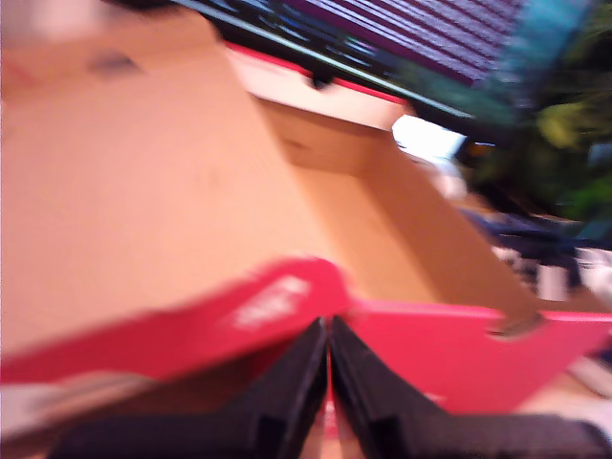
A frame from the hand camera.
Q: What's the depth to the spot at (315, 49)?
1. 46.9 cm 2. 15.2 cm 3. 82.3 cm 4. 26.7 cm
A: 1
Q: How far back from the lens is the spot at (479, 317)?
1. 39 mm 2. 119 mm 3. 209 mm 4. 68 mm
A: 3
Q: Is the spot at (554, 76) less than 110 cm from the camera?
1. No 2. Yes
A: 2
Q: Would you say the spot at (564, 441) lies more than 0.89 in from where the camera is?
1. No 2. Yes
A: 2
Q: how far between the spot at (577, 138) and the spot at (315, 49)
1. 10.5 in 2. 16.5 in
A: 2
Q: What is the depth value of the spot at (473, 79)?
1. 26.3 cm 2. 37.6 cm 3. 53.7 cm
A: 3
